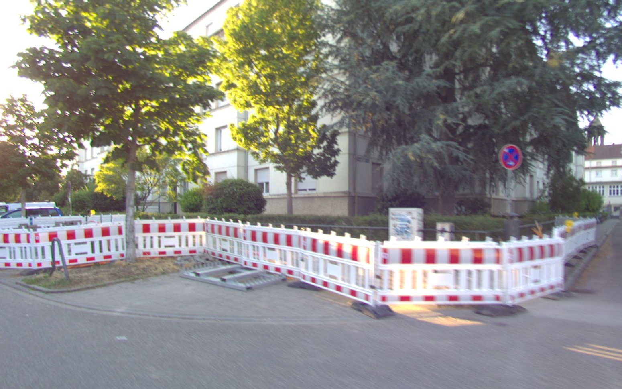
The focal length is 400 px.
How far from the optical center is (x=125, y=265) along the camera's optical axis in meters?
9.72

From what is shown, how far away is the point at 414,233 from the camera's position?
9643mm

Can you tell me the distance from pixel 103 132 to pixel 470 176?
11.9 metres

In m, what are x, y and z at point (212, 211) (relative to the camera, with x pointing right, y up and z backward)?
(-4.50, -0.75, -18.26)

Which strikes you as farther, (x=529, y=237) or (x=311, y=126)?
(x=311, y=126)

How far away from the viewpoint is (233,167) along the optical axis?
26017mm

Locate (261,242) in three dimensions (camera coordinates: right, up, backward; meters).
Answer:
(-1.10, -1.04, -8.91)

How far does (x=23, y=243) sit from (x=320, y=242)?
7.99 meters

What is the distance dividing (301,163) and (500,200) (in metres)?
14.0

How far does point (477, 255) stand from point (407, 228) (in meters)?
3.45

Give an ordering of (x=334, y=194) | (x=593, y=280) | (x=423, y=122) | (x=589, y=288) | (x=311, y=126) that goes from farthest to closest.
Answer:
(x=334, y=194) > (x=311, y=126) > (x=423, y=122) > (x=593, y=280) > (x=589, y=288)

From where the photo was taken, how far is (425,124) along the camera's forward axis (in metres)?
12.7

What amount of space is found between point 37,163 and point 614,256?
912 inches

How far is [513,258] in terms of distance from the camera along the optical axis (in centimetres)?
628

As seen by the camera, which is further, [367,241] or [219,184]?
[219,184]

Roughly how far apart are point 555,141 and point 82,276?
545 inches

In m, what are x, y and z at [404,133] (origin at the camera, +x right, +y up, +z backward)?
(3.80, 2.41, -16.38)

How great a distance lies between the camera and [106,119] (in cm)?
980

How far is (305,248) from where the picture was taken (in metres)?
7.80

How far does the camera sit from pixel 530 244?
6.71 metres

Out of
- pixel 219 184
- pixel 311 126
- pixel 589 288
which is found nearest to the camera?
pixel 589 288

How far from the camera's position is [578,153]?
15151mm

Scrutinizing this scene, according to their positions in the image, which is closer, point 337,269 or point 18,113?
point 337,269
